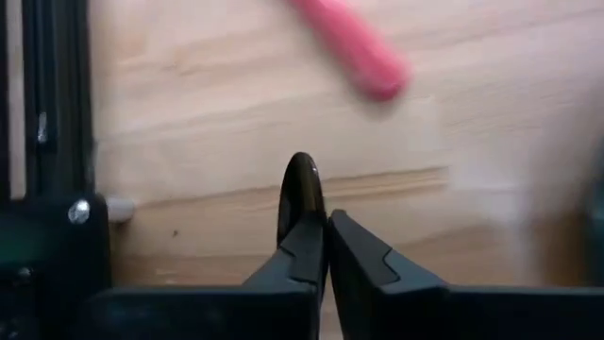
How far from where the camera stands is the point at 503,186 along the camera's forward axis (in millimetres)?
131

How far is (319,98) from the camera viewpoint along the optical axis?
0.145 m

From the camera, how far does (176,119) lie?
15.6 cm

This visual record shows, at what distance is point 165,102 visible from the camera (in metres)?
0.157

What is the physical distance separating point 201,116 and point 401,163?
100mm

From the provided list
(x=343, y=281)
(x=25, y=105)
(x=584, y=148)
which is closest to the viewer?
(x=343, y=281)

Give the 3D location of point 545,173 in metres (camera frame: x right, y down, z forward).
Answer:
(0.103, 0.000, 0.129)

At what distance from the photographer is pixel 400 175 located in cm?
13.8

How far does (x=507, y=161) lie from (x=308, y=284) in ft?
0.383

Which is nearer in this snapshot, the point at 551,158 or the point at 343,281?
the point at 343,281

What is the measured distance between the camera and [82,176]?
5.98 inches

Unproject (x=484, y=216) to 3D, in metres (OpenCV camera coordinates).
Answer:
(0.078, 0.019, 0.132)

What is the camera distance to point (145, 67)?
0.525 feet

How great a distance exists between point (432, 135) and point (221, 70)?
107mm

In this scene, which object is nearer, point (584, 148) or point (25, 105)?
point (584, 148)

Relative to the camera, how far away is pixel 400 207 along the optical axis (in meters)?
0.137

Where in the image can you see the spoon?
[299,184]

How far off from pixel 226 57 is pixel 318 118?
0.186 feet
